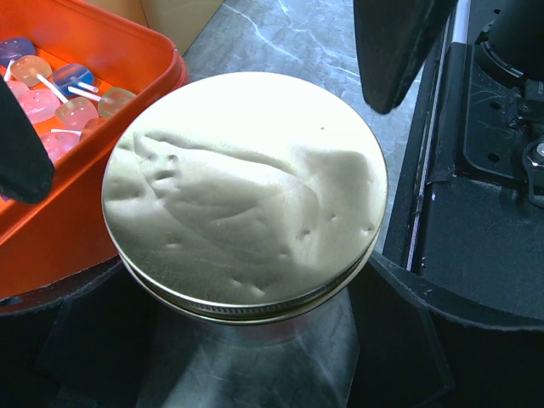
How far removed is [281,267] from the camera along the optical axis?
81 mm

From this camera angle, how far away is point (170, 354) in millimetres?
131

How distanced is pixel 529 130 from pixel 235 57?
182 mm

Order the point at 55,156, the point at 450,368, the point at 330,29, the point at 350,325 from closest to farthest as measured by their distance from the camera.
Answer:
1. the point at 450,368
2. the point at 350,325
3. the point at 55,156
4. the point at 330,29

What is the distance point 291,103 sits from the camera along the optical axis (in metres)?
0.108

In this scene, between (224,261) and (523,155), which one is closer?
(224,261)

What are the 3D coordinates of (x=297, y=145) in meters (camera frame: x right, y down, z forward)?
(0.008, -0.018, 0.099)

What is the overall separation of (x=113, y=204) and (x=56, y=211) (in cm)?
3.6

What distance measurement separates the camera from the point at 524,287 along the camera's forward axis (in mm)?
144

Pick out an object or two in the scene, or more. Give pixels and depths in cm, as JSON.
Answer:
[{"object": "candies", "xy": [59, 98], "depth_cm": 19.2}, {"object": "gold-lidded jar", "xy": [246, 184], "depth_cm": 9.2}, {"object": "orange tray", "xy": [102, 42], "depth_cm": 17.4}]

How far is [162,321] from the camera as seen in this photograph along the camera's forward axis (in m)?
0.137

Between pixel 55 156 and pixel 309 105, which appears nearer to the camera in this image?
pixel 309 105

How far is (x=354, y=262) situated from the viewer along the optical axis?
0.082 meters

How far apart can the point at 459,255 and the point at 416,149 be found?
6.5cm

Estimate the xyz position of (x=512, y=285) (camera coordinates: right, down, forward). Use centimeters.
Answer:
(10.6, 3.5, 14.5)

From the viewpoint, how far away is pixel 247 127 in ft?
0.337

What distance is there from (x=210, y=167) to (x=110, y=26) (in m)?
0.115

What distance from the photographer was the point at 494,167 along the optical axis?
0.559 ft
